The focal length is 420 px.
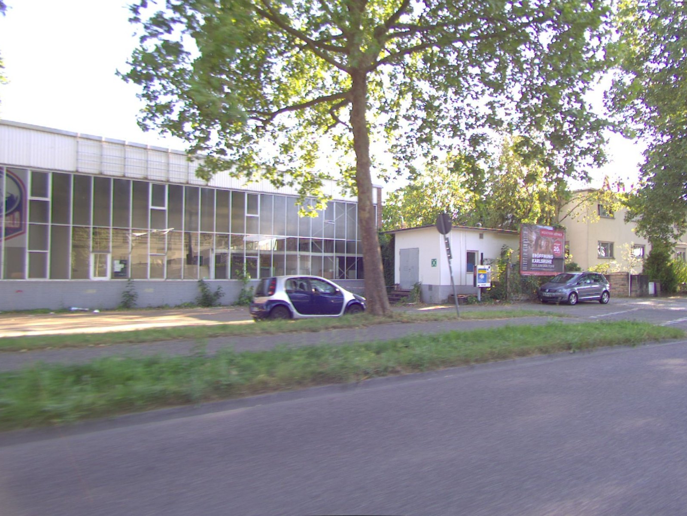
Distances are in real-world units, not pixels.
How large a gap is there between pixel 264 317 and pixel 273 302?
307cm

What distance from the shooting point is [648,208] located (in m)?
24.3

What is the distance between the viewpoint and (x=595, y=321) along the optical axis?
910 cm

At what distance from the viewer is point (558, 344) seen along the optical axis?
782 cm

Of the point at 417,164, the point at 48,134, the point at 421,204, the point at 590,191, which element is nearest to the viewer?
the point at 417,164

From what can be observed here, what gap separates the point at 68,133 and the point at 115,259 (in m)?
6.10

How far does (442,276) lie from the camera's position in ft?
71.0

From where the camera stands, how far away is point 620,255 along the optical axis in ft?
116

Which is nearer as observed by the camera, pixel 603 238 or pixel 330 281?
pixel 330 281

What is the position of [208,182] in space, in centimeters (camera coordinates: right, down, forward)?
(-746, -399, 2370)

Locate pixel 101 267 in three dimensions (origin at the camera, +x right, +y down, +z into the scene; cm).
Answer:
(-1194, 43, 2126)

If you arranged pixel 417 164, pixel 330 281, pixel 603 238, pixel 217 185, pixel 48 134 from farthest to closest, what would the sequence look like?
1. pixel 603 238
2. pixel 217 185
3. pixel 48 134
4. pixel 417 164
5. pixel 330 281

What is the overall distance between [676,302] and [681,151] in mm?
7704

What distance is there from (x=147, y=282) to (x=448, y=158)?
1683 centimetres

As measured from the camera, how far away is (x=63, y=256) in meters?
20.5

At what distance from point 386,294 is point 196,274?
15.1 m

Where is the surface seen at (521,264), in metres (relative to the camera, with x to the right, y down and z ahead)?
(9.30, 0.32, 21.77)

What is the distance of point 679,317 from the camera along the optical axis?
1243 cm

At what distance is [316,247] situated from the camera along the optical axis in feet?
94.7

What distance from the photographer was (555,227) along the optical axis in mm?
23107

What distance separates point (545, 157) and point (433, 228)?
984cm

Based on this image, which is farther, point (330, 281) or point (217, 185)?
point (217, 185)

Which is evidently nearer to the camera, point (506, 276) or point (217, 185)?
point (506, 276)
